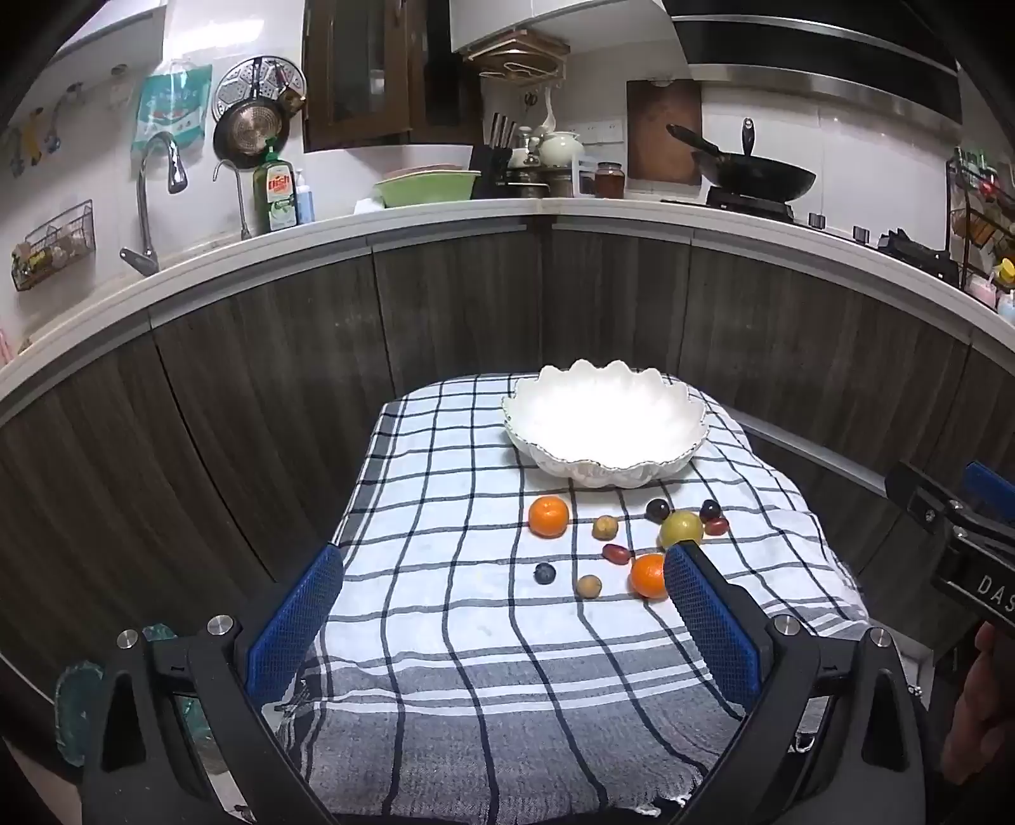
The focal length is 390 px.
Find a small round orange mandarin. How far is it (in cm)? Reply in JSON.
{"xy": [547, 514], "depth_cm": 39.7}
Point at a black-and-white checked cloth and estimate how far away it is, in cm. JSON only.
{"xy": [456, 688], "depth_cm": 26.4}
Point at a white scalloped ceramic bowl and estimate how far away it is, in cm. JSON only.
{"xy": [590, 425], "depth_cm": 58.1}
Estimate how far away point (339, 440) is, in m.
0.696
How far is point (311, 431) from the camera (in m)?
0.646
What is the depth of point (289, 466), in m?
0.634
